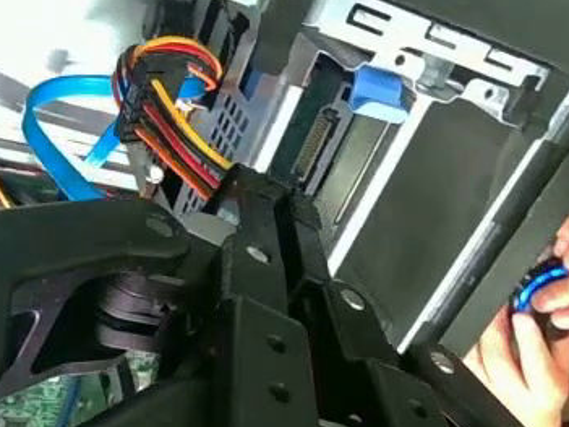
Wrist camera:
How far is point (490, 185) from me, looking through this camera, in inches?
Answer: 9.2
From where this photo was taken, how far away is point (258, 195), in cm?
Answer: 14.6
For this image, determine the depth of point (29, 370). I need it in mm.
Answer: 94
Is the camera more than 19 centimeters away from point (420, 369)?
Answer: no
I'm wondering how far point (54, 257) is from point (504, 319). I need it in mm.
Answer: 465
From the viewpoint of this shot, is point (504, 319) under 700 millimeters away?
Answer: yes
